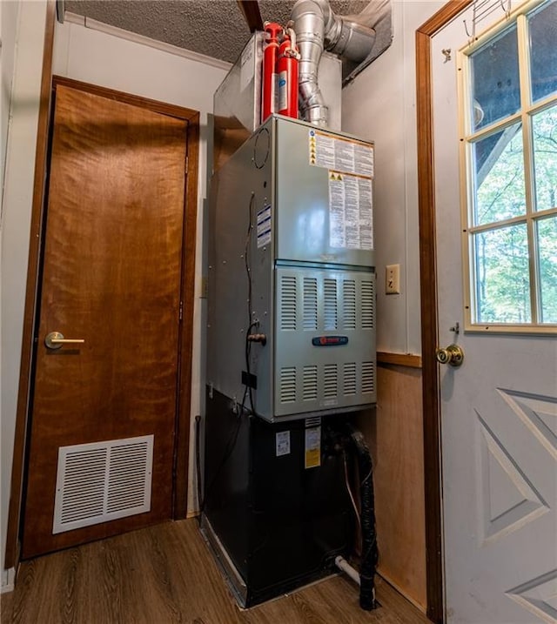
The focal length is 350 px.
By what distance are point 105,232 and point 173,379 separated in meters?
0.88

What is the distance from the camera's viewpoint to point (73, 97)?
181 centimetres

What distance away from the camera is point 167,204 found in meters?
2.03

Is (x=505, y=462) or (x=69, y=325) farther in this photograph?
(x=69, y=325)

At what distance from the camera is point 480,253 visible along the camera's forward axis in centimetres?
122

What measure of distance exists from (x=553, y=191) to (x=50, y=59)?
207 cm

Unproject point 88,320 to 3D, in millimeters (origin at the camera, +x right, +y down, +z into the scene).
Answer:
(-977, 45, 1806)

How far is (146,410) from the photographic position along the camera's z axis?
193 centimetres

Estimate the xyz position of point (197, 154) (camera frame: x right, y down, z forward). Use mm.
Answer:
(-486, -951, 2121)

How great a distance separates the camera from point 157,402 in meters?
1.96

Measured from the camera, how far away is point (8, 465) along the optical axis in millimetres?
1437

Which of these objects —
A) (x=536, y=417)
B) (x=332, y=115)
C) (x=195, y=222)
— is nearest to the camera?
(x=536, y=417)

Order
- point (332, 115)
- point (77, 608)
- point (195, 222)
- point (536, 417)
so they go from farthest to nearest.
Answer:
point (195, 222) → point (332, 115) → point (77, 608) → point (536, 417)

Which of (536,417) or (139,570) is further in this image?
(139,570)

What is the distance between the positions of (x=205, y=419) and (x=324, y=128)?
1.58 metres

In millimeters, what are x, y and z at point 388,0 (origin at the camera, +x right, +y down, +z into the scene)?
(509, -1441, 1625)

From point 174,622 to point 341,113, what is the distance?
242cm

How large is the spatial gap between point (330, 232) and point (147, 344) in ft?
3.89

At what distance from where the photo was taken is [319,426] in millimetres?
1530

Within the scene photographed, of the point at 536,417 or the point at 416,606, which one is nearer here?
the point at 536,417

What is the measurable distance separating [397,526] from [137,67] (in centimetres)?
270

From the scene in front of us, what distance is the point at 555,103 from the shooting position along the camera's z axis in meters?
1.03

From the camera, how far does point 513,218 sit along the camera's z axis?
1.12 metres
